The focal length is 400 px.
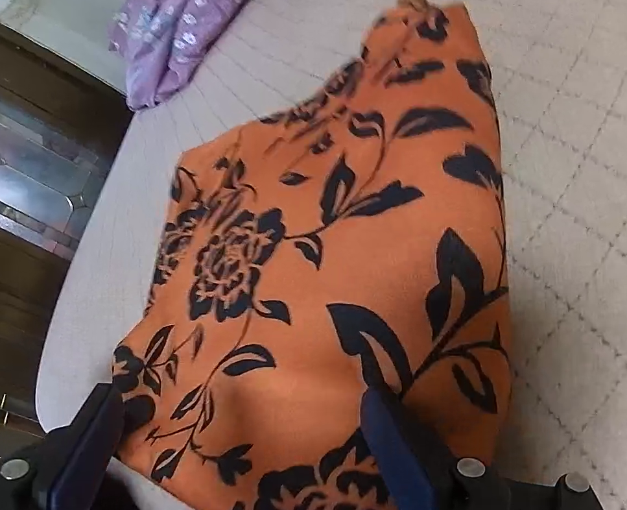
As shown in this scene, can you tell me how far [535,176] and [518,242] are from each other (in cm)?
3.4

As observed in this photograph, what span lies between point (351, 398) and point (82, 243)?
0.733 metres

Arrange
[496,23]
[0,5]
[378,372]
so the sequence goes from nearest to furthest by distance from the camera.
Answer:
[378,372]
[496,23]
[0,5]

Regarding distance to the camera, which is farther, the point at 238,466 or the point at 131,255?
the point at 131,255

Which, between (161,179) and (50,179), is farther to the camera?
(50,179)

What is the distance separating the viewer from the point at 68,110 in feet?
3.354

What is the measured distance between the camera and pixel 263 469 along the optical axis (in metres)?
0.135

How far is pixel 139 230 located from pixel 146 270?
0.094 metres

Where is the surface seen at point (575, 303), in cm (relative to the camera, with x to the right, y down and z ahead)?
(10.1, 1.6, 12.9)

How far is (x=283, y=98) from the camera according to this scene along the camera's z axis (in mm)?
363

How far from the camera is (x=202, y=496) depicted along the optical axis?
0.143 m

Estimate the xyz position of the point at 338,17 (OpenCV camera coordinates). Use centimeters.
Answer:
(3.7, -25.1, 37.7)

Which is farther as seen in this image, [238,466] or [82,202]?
[82,202]

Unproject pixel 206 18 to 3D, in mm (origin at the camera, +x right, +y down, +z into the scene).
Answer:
(-162, -404, 583)

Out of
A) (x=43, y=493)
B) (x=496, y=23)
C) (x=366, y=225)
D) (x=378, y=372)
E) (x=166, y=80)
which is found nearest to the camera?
(x=43, y=493)

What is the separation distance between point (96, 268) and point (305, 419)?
1.699 feet

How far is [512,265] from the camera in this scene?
6.05 inches

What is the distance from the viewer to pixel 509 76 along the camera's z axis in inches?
7.63

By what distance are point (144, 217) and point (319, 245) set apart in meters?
0.375

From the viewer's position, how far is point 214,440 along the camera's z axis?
15.2 centimetres

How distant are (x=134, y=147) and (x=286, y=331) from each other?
2.225 feet

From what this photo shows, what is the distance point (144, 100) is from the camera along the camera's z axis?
0.678 meters

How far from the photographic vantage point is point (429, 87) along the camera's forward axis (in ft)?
0.566
